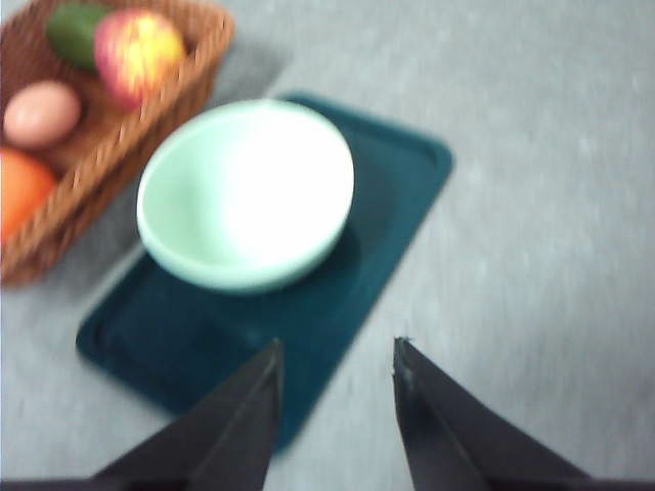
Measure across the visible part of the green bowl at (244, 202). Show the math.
Actual size ≈ 12.9 cm
Edges: (144, 171), (346, 217)
Apparent size = √((346 - 144)² + (217 - 171)²) = 207 px
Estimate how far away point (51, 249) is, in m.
0.322
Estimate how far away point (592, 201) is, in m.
0.326
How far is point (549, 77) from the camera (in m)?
0.387
